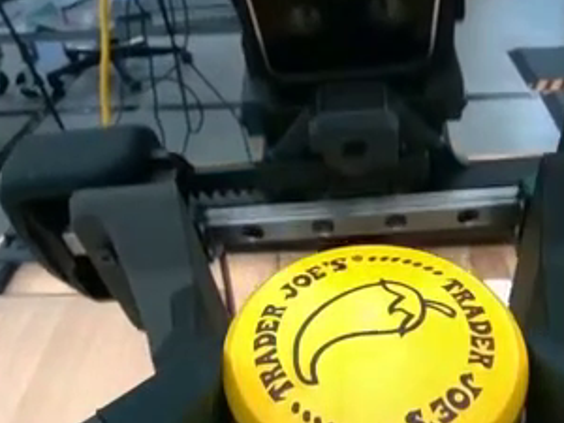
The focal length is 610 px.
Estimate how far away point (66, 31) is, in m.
2.08
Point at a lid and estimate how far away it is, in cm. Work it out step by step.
Location: (378, 350)
Edge pixels: (224, 384), (525, 384)
Span in pixels = 525 - 224 = 301 px
Physical span ≈ 4.4 cm
Distance = focal length × physical span / span in pixels = 610 × 4.4 / 301 = 8.9 cm
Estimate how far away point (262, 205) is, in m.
0.17
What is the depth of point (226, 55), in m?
3.00
